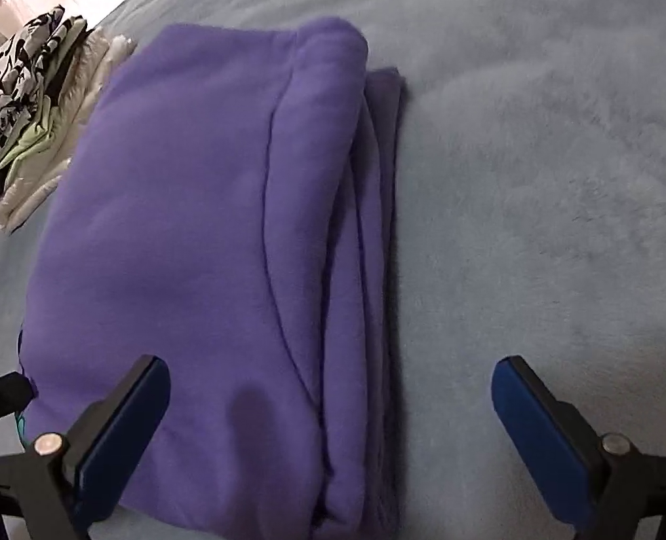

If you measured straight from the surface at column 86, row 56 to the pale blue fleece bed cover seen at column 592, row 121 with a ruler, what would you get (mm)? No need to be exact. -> 675
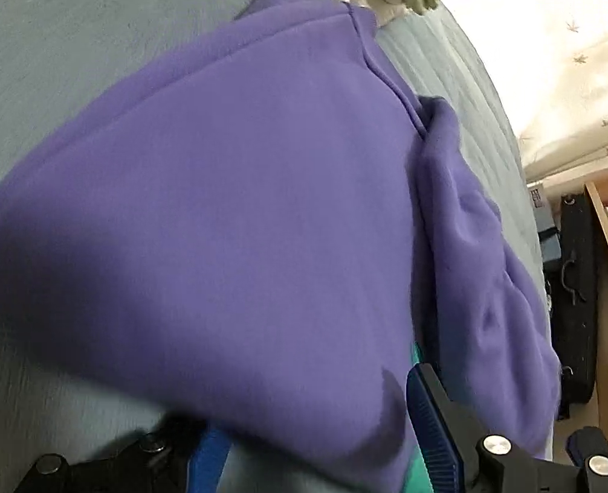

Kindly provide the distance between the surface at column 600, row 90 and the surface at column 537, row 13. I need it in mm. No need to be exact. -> 353
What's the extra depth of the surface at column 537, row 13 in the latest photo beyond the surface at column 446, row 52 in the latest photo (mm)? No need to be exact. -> 324
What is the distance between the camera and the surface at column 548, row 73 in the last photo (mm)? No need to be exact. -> 1031
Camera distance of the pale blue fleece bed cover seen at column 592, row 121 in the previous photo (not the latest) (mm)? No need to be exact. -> 150
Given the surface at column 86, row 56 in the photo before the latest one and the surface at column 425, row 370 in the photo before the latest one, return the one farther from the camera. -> surface at column 86, row 56 in the photo before the latest one
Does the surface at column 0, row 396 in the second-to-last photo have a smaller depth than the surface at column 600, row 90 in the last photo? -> yes
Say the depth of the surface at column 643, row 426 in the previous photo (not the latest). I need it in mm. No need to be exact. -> 98
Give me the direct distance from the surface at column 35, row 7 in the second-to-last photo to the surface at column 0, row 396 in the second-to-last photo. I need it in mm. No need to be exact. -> 1597
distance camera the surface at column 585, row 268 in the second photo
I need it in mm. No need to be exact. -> 965
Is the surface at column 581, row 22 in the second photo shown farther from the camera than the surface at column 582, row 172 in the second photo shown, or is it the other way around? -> surface at column 582, row 172 in the second photo shown
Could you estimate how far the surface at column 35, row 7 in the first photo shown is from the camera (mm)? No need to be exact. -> 932
